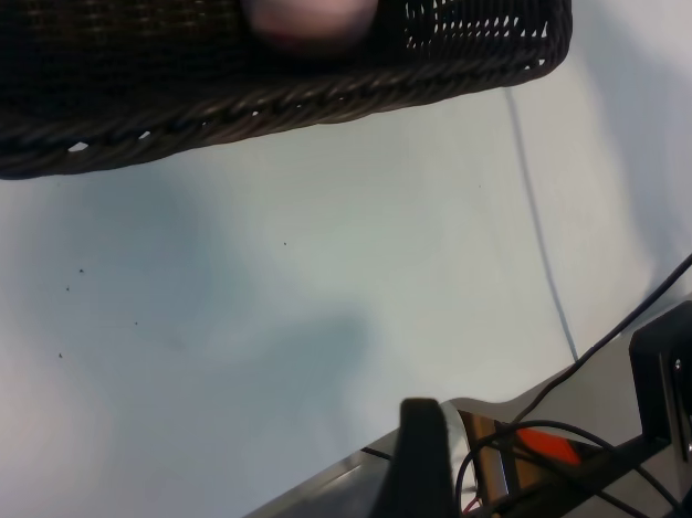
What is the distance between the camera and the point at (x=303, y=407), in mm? 311 mm
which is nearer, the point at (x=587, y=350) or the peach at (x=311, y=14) the peach at (x=311, y=14)
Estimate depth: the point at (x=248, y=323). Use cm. 29.0 cm
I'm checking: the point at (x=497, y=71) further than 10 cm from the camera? yep
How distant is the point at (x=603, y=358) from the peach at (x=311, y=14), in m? 0.341 m
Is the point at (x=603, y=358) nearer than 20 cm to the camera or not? nope
